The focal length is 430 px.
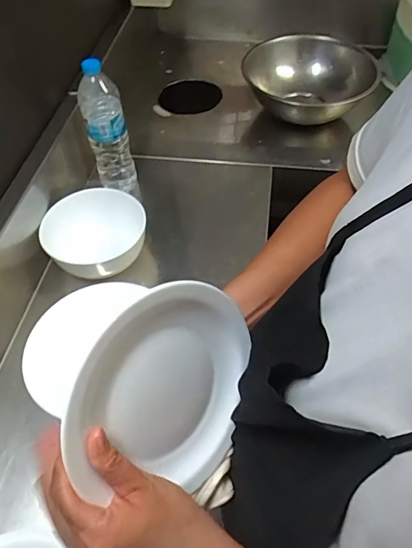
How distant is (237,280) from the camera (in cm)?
46.4

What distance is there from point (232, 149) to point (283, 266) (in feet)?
2.225

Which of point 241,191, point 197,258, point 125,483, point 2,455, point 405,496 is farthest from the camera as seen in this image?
point 241,191

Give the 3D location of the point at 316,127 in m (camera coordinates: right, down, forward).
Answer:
(0.289, -0.383, 1.127)

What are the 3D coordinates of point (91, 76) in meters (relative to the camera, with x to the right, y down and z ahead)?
(-0.204, -0.352, 0.770)

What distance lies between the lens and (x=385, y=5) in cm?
140.7

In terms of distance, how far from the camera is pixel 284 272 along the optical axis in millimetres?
468

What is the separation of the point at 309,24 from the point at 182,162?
0.768 metres

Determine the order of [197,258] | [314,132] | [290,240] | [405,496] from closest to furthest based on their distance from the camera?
[405,496]
[290,240]
[197,258]
[314,132]

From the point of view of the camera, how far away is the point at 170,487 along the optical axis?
13.24 inches

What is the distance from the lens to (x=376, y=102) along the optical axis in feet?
3.688

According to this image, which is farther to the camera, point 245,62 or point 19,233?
point 245,62

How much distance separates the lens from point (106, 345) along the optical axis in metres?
0.301

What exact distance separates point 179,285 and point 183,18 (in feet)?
4.511

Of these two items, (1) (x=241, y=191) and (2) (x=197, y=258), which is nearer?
(2) (x=197, y=258)

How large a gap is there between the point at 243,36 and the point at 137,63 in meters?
0.401

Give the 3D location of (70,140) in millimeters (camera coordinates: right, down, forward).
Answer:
(-285, -280, 907)

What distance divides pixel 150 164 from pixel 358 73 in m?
0.579

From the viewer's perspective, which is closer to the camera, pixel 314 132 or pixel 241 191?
pixel 241 191

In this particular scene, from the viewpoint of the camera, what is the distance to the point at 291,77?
1.192m

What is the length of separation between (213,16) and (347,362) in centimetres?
148.6

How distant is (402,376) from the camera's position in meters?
0.239

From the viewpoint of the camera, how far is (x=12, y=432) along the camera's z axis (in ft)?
2.097
